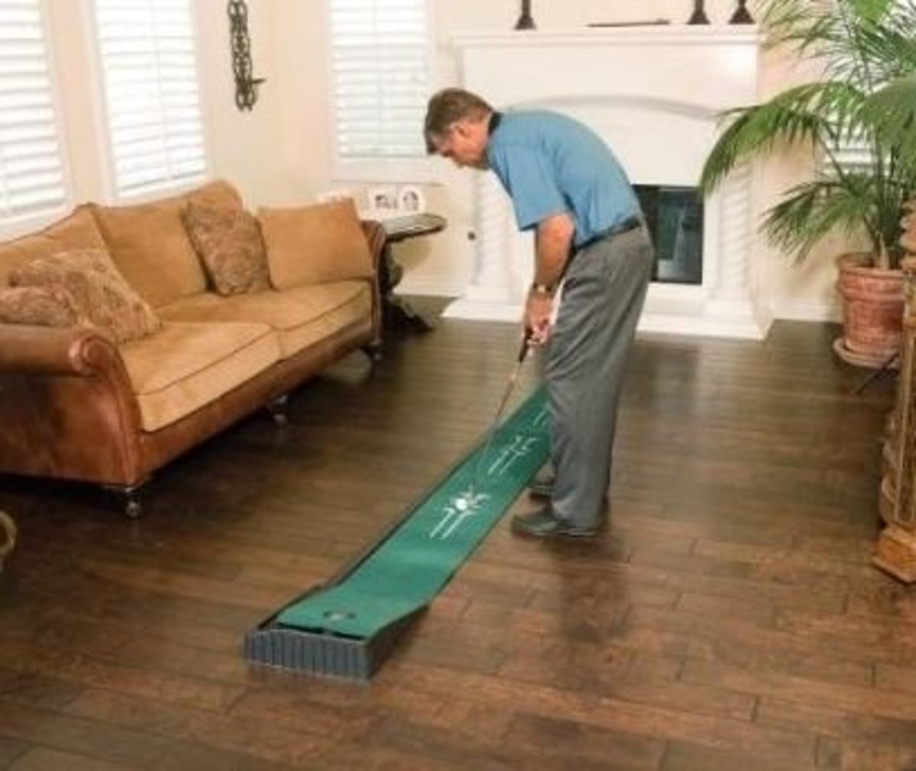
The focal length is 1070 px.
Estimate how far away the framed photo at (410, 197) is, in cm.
602.7
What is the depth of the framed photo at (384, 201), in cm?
607.4
